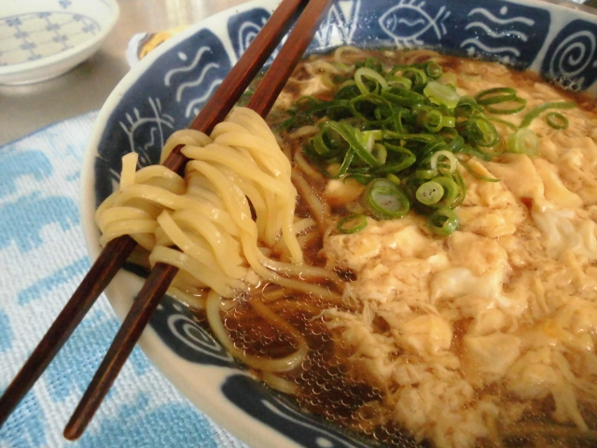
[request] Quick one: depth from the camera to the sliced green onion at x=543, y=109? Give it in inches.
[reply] Depth: 10.2 inches.
